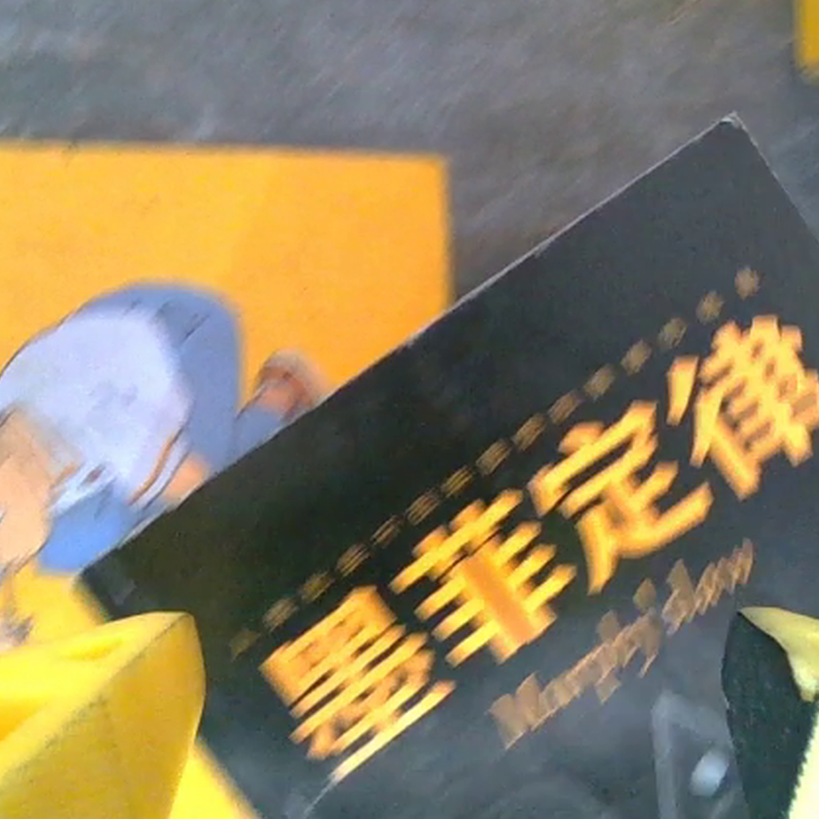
Operator: If the photo were flipped vertically, which side would the yellow cartoon book seen at (67, 330) be on, right or left?
Robot: left
Operator: To reach the black book seen at (463, 590) starting at the yellow cartoon book seen at (67, 330), which would be the wrong way to move in the image, left or right?
Robot: left
